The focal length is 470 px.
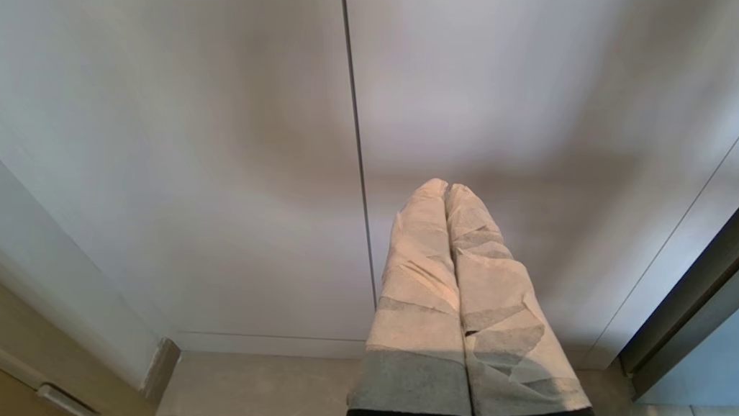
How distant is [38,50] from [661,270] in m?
0.863

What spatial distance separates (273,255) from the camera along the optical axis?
2.378 ft

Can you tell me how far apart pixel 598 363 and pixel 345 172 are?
810 mm

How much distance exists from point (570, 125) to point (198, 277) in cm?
61.1

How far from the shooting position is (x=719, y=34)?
413 mm

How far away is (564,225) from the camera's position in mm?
633

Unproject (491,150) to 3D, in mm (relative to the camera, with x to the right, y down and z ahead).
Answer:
(143, -67, 535)

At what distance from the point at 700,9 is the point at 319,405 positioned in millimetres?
885

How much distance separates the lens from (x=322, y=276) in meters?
0.763

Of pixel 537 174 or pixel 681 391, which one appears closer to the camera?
pixel 537 174

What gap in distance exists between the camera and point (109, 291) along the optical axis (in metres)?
0.789

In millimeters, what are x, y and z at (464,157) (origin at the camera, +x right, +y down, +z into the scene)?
(114, -60, 546)

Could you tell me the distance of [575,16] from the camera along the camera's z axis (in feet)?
1.339

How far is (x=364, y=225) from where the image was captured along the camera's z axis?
657 millimetres

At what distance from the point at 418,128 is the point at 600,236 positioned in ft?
1.095

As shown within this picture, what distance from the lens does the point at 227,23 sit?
1.446ft

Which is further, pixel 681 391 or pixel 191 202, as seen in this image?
pixel 681 391

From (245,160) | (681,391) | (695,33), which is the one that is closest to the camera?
(695,33)

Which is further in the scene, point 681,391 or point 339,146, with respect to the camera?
point 681,391

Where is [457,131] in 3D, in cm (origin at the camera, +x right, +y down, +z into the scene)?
(10.0, -8.6, 51.9)

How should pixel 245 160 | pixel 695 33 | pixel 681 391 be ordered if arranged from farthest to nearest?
pixel 681 391 → pixel 245 160 → pixel 695 33

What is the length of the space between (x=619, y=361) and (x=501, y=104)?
83.8 cm

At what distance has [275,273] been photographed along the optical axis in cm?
76.5
